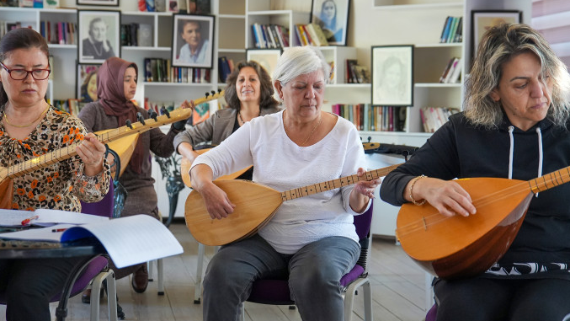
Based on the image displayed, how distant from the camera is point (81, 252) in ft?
4.54

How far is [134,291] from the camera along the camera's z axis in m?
3.55

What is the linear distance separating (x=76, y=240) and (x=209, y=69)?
15.6ft

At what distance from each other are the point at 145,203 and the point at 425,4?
272 cm

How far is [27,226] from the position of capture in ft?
5.30

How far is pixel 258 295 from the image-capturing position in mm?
1991

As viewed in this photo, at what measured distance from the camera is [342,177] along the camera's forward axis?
213 cm

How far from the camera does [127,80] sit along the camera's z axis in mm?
3566

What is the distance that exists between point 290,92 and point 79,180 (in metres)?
0.71

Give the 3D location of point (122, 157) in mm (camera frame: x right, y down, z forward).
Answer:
(-780, -12, 3311)

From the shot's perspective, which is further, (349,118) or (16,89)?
(349,118)

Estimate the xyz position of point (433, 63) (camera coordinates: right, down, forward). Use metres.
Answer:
(1.12, -0.73, 5.26)

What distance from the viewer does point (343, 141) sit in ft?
7.14

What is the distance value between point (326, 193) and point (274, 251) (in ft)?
0.78

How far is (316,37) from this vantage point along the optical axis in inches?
215

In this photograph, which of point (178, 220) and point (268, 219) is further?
point (178, 220)

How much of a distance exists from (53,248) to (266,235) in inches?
33.8

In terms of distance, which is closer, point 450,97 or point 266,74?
point 266,74

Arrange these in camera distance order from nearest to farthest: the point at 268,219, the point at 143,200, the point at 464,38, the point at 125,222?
the point at 125,222 → the point at 268,219 → the point at 143,200 → the point at 464,38

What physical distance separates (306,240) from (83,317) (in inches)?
58.2

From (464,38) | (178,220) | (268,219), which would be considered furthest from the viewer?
(178,220)

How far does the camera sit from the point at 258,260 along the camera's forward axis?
6.61 feet

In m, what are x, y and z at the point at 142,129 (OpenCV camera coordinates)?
(-0.48, -0.11, 2.35)
